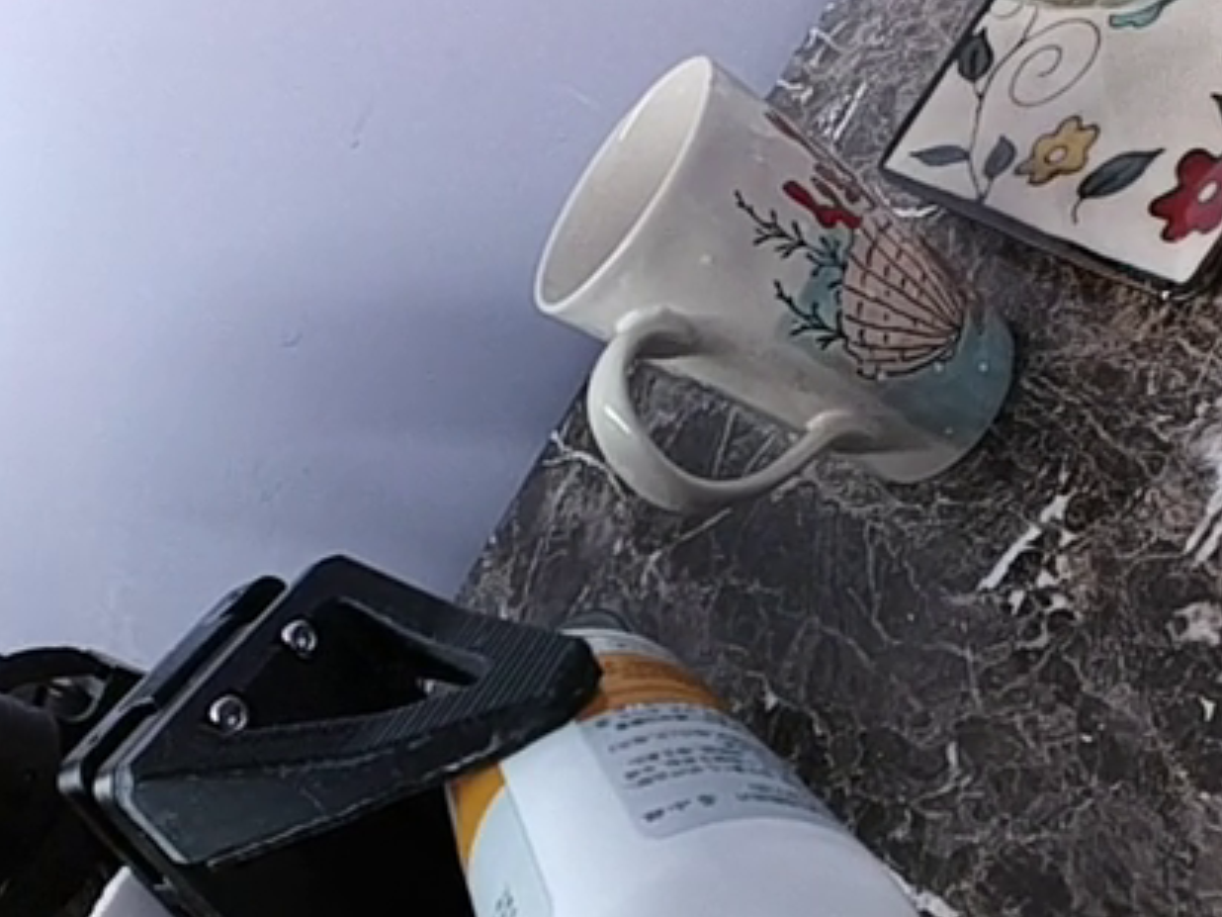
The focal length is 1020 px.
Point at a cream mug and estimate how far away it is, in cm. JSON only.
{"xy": [725, 256], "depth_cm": 26.1}
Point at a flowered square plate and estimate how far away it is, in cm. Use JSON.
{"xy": [1122, 137], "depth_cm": 29.4}
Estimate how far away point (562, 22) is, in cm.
59.7
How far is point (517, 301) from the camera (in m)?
0.674
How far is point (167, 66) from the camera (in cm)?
54.5
